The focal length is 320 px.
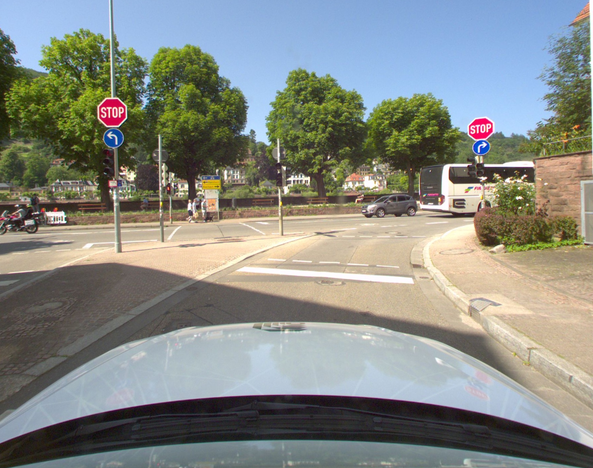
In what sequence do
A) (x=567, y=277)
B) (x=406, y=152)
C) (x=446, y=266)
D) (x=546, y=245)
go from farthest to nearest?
1. (x=406, y=152)
2. (x=546, y=245)
3. (x=446, y=266)
4. (x=567, y=277)

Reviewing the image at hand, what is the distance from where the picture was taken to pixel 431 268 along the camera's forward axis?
7.34 m

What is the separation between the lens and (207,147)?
26.4 meters

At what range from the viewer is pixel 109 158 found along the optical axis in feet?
82.5

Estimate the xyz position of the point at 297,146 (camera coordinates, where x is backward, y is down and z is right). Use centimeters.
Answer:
(-3206, -887, 9)

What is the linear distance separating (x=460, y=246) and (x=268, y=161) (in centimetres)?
2970

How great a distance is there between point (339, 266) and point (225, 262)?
2.84 metres

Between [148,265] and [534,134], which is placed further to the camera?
[534,134]

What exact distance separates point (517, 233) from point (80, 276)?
10.4m

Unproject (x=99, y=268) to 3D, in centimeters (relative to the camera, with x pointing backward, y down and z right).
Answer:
(-741, 82, -470)

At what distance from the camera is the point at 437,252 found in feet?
31.2

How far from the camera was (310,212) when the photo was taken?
2824 centimetres

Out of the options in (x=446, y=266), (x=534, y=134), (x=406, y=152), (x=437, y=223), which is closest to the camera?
(x=446, y=266)

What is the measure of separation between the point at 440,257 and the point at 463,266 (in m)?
1.45

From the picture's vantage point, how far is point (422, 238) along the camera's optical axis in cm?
1283

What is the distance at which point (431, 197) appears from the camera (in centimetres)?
2144

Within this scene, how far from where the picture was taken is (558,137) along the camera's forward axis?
946 centimetres

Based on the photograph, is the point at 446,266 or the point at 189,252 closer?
the point at 446,266

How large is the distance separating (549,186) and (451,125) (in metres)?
32.1

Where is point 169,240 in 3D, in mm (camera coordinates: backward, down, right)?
(-13436, 258, -5472)

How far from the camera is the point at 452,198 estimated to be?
832 inches

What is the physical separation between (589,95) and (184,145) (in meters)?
28.4

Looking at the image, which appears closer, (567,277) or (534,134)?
(567,277)
